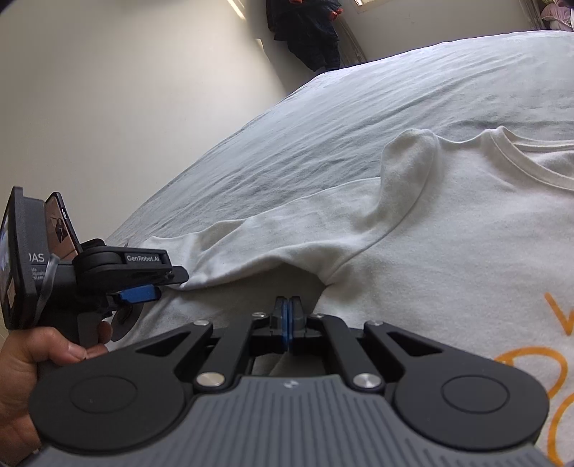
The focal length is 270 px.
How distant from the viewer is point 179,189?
29.94 inches

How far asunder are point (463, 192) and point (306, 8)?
90.16 inches

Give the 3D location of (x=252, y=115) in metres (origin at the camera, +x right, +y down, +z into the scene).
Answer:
(-0.277, -0.922, 1.835)

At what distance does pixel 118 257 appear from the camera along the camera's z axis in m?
0.16

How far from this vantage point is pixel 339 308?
0.455ft

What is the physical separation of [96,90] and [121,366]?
5.742ft

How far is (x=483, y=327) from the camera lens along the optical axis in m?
0.09

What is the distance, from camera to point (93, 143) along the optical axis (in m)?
1.14

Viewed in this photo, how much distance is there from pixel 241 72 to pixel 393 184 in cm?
204.3

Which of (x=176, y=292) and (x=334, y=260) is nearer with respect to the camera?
(x=334, y=260)

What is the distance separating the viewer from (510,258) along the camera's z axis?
9.9 centimetres

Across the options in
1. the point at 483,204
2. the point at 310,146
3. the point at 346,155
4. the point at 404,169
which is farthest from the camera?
the point at 310,146

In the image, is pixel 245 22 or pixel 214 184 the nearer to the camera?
pixel 214 184

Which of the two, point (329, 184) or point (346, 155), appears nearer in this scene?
point (329, 184)

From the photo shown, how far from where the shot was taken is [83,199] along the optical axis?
1138mm

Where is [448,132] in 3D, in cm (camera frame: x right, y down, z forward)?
(16.1, -10.8, 22.0)

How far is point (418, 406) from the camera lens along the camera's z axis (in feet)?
0.14

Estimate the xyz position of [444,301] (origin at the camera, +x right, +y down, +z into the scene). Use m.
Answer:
(0.072, 0.029, 0.107)

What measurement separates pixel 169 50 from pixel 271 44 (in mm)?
915

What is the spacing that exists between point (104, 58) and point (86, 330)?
5.902 ft

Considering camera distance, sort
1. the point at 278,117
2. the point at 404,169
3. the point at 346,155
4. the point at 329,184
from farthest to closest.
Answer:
the point at 278,117 > the point at 346,155 > the point at 329,184 > the point at 404,169

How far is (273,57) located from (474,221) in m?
2.35

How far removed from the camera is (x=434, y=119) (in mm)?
257
